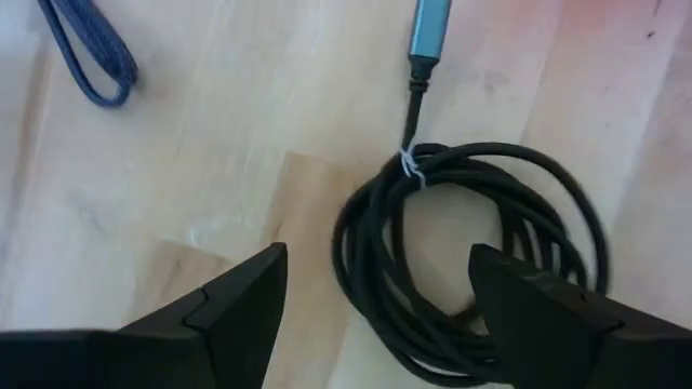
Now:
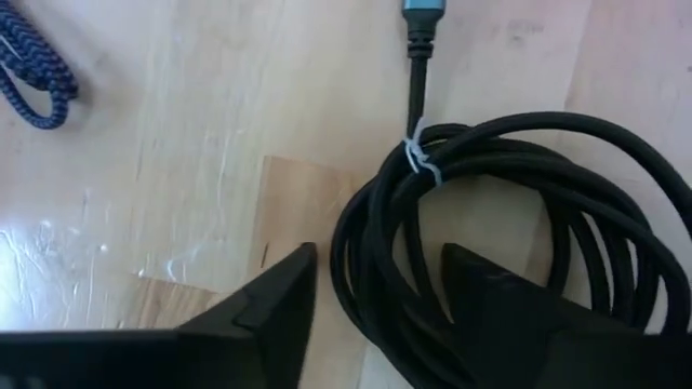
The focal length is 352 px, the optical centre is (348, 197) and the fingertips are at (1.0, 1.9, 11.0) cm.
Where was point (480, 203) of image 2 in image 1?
[452, 206]
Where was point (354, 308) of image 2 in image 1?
[345, 280]
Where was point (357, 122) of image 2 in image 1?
[363, 133]
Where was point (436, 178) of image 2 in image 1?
[421, 183]
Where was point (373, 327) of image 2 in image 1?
[360, 296]
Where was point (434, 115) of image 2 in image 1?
[423, 134]
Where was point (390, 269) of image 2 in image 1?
[379, 247]
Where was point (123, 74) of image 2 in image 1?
[173, 68]
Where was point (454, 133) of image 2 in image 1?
[437, 151]
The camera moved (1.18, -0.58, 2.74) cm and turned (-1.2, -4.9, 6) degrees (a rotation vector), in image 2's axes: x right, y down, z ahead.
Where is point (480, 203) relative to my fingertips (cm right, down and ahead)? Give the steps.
Match in image 1: (452, 206)
Lens distortion: small
Corrected for the turn = (452, 206) rotated by (1.2, 4.9, -6) degrees = (486, 186)
Parallax in y = 186 - 203 = -17 px
Pixels from centre = 186 - 197 = -11 px
Depth = (focal length * move down - pixels from centre * move ahead) / parallax = (352 * (-0.58) - (-11) * 2.74) / (-17) = (-204.16 - (-30.14)) / (-17) = -174.02 / (-17) = 10.2 cm
Right of the camera = (x - centre x) * depth / focal length = (480 - 348) * 10.2 / 352 = 3.8 cm
Down from the camera = (y - centre y) * depth / focal length = (203 - 197) * 10.2 / 352 = 0.2 cm
From the fingertips = (right, down, depth) - fingertips = (3.8, 0.2, 10.2) - (1.0, 1.9, 11.0) = (2.8, -1.7, -0.8) cm
If I closed now, would that point be between the fingertips? no
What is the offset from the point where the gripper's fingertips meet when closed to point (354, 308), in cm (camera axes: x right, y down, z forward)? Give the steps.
Match in image 1: (345, 280)
Lens distortion: small
Corrected for the turn = (345, 280) rotated by (1.2, 4.9, -6) degrees = (383, 271)
Parallax in y = 271 - 308 = -37 px
Pixels from centre = 271 - 197 = 74 px
Depth = (focal length * move down - pixels from centre * move ahead) / parallax = (352 * (-0.58) - 74 * 2.74) / (-37) = (-204.16 - 202.76) / (-37) = -406.92 / (-37) = 11.0 cm
Right of the camera = (x - centre x) * depth / focal length = (354 - 348) * 11.0 / 352 = 0.2 cm
Down from the camera = (y - centre y) * depth / focal length = (308 - 197) * 11.0 / 352 = 3.5 cm
From the fingertips = (right, down, depth) - fingertips = (0.2, 3.5, 11.0) - (1.0, 1.9, 11.0) = (-0.8, 1.6, 0.0) cm
If I closed now, would that point be between the fingertips? maybe
